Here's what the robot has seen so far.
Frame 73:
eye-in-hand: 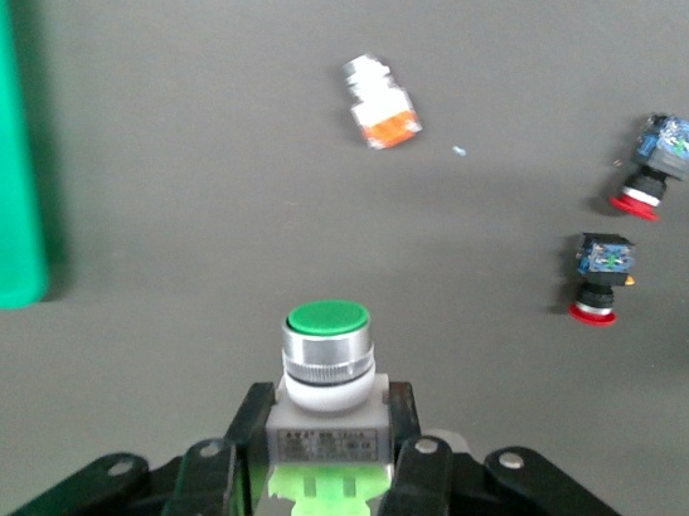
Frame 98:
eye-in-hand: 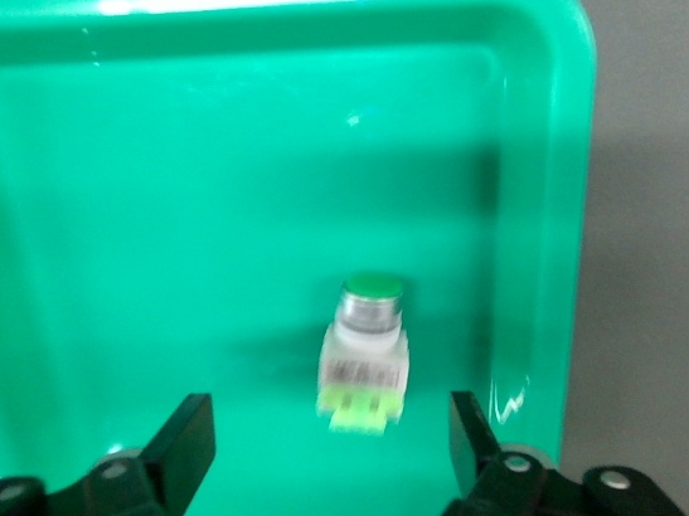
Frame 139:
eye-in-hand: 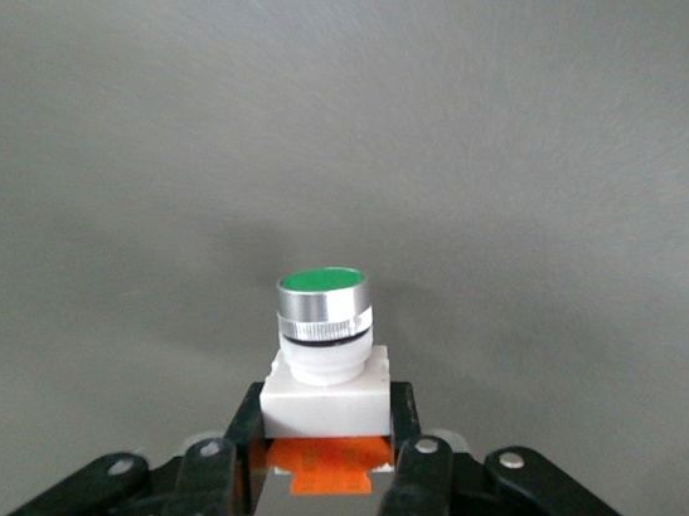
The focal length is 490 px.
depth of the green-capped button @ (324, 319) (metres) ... 0.14
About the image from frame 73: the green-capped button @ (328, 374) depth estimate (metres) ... 0.13
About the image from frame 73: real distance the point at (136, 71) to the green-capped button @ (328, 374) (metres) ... 0.34
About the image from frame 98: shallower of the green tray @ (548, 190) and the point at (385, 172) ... green tray @ (548, 190)
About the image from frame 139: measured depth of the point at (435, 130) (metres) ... 0.19
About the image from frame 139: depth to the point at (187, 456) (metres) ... 0.12
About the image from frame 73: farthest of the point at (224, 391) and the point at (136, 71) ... point at (224, 391)
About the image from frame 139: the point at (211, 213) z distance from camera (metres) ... 0.20
